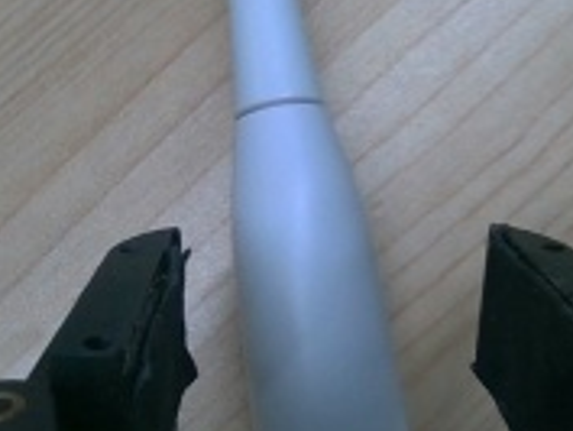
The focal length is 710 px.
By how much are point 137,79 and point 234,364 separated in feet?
0.193

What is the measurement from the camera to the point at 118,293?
0.082 m

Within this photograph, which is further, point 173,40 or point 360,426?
point 173,40

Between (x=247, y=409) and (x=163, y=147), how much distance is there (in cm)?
5.3

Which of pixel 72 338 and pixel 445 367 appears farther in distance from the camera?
pixel 445 367

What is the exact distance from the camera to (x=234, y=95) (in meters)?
0.125

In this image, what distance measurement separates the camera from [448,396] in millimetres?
127

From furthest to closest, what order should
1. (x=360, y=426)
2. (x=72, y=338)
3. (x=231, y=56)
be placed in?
(x=231, y=56) → (x=360, y=426) → (x=72, y=338)

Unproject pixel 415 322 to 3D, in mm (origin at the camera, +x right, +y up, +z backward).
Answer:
(24, -20, -130)

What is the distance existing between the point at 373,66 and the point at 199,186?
41 mm

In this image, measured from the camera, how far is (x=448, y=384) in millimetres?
128

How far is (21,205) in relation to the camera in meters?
0.138

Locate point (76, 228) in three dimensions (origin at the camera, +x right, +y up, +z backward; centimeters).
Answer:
(-4.1, -0.3, -13.6)

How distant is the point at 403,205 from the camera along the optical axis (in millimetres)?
132

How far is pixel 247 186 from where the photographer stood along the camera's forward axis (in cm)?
11.8

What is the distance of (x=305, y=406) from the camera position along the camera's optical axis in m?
0.106

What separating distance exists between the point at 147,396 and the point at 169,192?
0.210 feet

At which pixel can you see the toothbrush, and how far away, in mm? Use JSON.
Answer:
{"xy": [312, 338], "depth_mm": 109}
